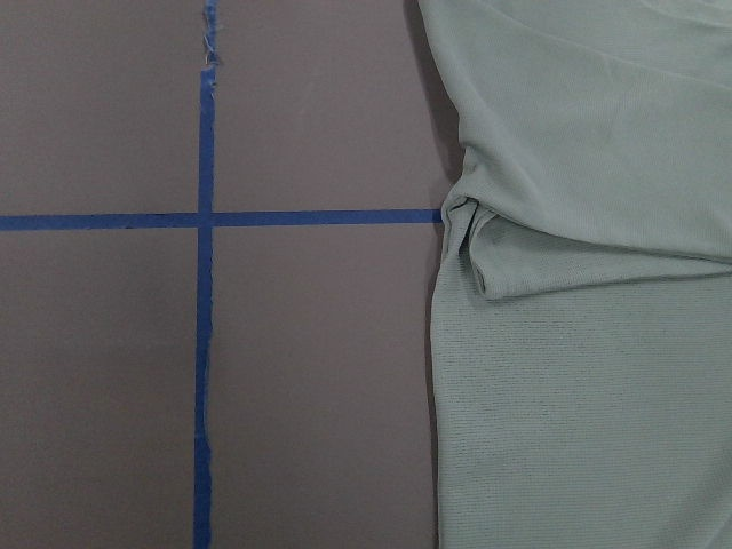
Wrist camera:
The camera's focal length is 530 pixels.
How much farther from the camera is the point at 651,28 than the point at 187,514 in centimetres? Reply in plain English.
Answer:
The gap is 13.5 cm.
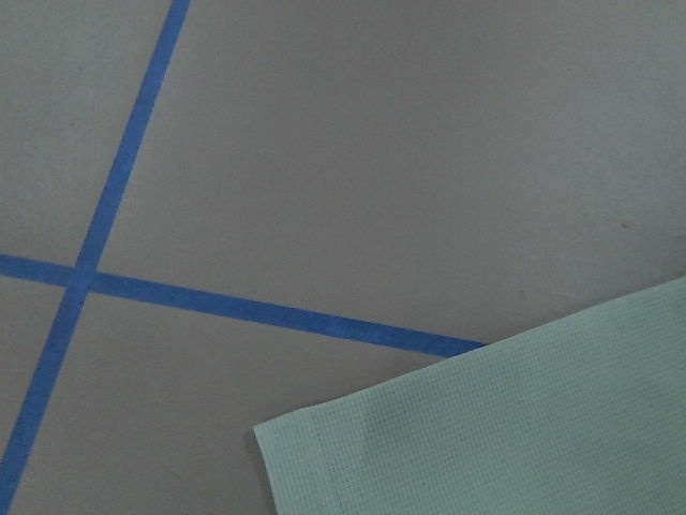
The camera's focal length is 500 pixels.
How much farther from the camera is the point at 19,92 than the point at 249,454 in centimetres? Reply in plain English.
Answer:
The gap is 4.9 cm.
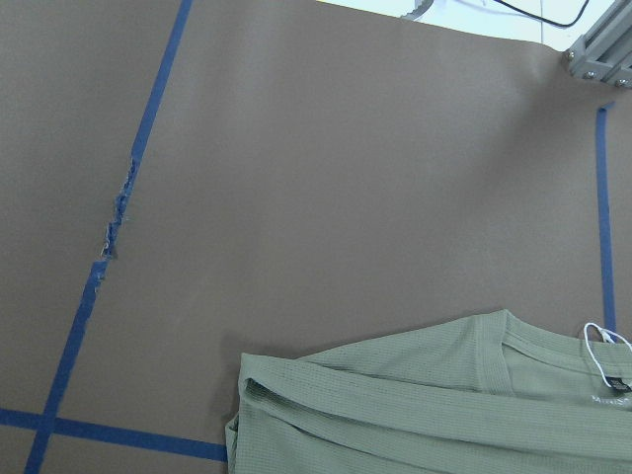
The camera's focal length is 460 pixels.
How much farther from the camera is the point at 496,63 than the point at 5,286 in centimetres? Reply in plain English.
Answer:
The gap is 11.3 cm.
